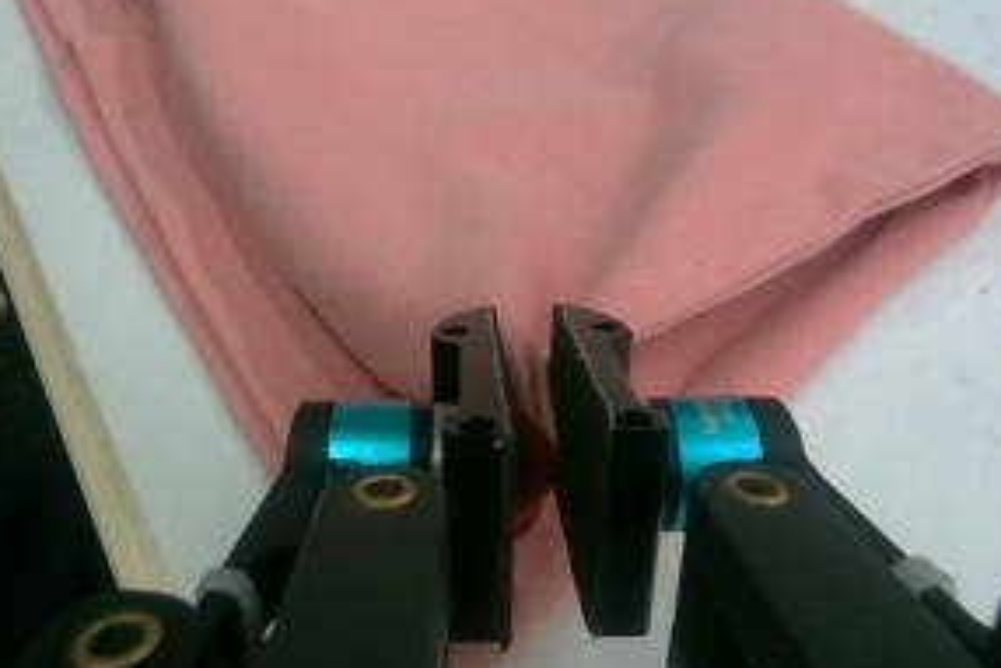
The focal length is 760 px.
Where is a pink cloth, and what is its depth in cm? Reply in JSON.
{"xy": [495, 131], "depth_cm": 17.1}
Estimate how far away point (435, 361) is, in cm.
10.1
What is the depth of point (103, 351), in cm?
14.7
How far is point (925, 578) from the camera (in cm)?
6.2
